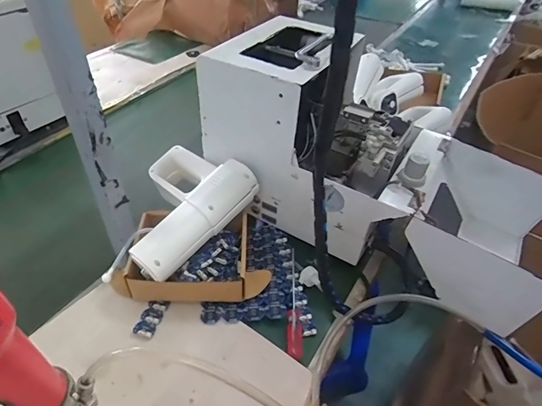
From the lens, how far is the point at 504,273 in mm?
469

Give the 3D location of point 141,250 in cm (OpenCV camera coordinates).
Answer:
(-16.9, 6.3, 47.8)

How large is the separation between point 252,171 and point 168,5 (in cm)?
90.0

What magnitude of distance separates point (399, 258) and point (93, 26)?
2173 mm

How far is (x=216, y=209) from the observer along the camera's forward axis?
1.723ft

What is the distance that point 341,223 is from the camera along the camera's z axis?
55.7 centimetres

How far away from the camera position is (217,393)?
1.482 ft

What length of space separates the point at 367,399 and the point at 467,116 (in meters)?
1.994

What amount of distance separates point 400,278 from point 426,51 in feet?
3.452

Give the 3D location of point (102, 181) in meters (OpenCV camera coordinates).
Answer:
(-0.211, -0.027, 0.456)

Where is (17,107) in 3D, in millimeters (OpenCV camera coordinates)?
(-547, -206, 771)

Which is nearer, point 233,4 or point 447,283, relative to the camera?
point 447,283

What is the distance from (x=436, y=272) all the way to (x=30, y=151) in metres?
0.829

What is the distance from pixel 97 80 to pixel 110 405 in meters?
0.905

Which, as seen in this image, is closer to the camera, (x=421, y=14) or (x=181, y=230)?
(x=181, y=230)

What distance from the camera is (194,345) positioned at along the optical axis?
1.611 feet

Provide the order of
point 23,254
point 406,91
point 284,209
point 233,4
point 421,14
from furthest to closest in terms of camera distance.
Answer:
point 421,14
point 233,4
point 406,91
point 23,254
point 284,209

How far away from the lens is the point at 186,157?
62.9cm

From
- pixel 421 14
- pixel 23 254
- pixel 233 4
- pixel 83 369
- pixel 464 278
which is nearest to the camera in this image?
pixel 83 369

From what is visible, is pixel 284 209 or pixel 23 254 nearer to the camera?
pixel 284 209

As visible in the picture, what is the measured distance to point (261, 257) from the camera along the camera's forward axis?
0.597m

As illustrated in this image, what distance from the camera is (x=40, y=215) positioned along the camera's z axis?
0.797 m

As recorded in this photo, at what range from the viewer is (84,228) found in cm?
82.6
